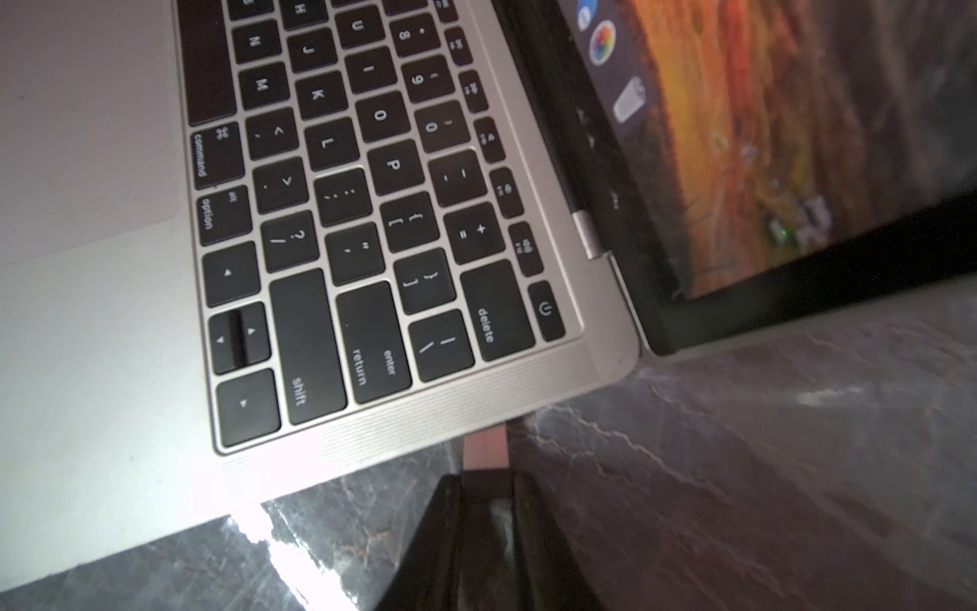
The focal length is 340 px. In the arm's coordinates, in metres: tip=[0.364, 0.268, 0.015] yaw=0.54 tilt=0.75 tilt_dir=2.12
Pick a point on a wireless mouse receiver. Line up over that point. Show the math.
Wireless mouse receiver: pixel (486, 448)
Spot straight below the gripper: (484, 494)
Offset right in the image: about 0.001 m
Offset up in the image: about 0.011 m
Image right, in the arm's axes = (cos(yaw), sin(yaw)) = (cos(0.54), sin(0.54)) = (0.858, 0.514)
Image up, in the arm's axes = (-sin(yaw), cos(yaw)) = (-0.514, 0.858)
Move = offset right * image right + offset up * image up = 0.001 * (0.858, 0.514) + 0.011 * (-0.514, 0.858) = (-0.005, 0.010) m
Goal = tip + move = (0.364, 0.268) + (-0.005, 0.010) = (0.359, 0.278) m
Length of the move = sqrt((-0.005)^2 + 0.010^2) = 0.011 m
Already lined up (within 0.02 m)? 0.011 < 0.02, so yes
